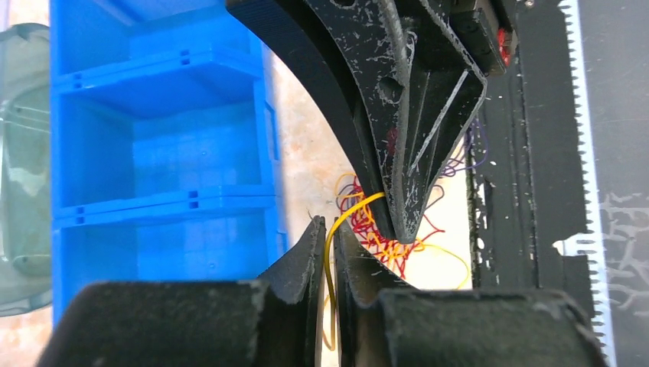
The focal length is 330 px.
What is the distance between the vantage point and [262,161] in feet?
1.249

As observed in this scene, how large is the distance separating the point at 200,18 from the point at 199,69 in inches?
6.82

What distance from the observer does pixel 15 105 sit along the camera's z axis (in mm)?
520

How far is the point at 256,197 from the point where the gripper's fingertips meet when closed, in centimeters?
21.9

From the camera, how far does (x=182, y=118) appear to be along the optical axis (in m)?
0.464

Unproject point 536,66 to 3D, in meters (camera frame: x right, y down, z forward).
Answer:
(0.243, -0.137, 0.384)

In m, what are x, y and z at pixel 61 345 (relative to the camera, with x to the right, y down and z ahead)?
(-0.024, 0.015, 0.030)

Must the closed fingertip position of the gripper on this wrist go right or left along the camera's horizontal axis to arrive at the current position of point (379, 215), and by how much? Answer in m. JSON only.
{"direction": "right", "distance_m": 0.022}

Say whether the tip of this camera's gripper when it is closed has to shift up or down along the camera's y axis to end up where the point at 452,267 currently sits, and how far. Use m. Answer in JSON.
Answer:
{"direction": "down", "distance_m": 0.079}

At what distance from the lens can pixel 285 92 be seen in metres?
0.443

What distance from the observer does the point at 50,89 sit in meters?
0.371

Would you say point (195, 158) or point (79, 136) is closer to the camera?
point (79, 136)

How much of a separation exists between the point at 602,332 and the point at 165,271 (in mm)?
523

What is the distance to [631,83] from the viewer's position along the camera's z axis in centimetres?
36.5

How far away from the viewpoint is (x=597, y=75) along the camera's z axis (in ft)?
1.220

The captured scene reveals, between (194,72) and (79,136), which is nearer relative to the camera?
(194,72)

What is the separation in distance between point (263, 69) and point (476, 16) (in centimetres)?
32.7

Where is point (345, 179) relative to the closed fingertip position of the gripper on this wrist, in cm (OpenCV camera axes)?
(2.0, -2.5, 26.8)

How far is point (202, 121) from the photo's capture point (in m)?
0.458

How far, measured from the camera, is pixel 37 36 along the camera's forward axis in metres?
0.430

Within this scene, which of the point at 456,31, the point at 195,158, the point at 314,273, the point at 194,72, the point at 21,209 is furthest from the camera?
the point at 21,209

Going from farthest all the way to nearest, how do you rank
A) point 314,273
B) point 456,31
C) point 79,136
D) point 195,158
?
point 195,158 → point 79,136 → point 456,31 → point 314,273

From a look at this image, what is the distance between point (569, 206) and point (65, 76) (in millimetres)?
585

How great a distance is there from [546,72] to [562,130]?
0.233 ft

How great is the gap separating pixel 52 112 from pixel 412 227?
42.5 centimetres

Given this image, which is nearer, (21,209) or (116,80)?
(116,80)

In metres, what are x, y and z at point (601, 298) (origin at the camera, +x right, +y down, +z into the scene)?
(0.291, 0.123, 0.350)
